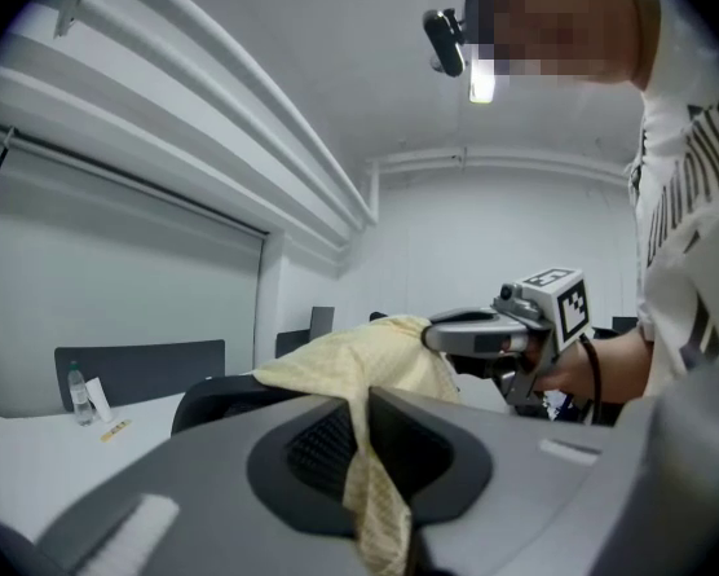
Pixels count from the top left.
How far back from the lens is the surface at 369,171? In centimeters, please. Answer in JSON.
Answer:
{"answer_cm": 202.8}
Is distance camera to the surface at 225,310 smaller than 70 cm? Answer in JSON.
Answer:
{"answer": false}
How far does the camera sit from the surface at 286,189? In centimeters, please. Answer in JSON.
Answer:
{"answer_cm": 129.4}
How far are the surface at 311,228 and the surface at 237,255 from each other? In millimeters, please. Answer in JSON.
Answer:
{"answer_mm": 757}
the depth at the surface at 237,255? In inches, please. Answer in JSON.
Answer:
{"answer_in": 50.0}
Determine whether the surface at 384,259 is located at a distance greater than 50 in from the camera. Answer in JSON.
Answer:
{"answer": true}
